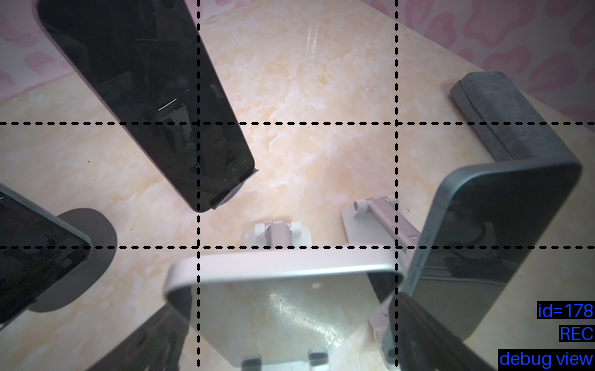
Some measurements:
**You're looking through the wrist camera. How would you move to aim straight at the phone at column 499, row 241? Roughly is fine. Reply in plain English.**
Shift it 4 inches to the right and 1 inch up.

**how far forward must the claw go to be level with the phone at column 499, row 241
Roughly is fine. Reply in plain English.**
That'd be 1 inch.

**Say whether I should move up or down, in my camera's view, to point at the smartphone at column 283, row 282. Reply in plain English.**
Up in the wrist-cam view.

